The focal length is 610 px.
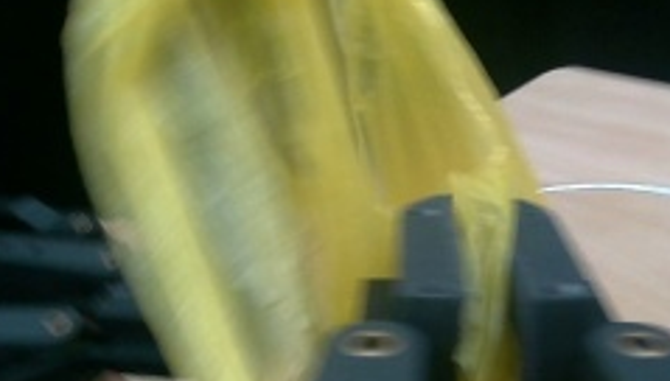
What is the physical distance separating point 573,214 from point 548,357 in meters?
0.410

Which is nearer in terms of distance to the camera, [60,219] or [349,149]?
[349,149]

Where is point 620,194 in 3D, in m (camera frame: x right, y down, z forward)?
(0.225, 0.003, 0.453)

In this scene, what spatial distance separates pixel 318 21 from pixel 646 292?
32.7 centimetres

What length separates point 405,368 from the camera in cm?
6.6

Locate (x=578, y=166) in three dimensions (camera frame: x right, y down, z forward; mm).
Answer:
(210, -21, 503)

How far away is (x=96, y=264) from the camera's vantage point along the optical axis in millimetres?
162

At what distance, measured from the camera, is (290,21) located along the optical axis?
12.6 cm

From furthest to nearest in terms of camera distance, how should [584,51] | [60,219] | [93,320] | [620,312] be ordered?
[584,51] > [620,312] > [60,219] > [93,320]

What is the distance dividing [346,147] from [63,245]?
0.088 metres

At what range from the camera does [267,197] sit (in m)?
0.130

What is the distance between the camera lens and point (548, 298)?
0.074 metres

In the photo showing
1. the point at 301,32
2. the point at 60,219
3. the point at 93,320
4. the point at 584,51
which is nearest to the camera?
the point at 301,32

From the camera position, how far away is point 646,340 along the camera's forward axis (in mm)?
66

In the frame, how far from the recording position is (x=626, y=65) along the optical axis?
4.721 ft

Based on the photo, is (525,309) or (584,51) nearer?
(525,309)

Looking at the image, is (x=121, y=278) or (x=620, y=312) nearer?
(x=121, y=278)

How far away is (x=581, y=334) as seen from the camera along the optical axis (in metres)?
0.072

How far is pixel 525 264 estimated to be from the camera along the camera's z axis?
82mm

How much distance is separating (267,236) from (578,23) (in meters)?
1.544

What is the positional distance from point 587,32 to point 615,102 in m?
1.009

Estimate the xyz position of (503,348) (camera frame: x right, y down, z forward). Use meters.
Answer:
(0.023, 0.022, 0.081)
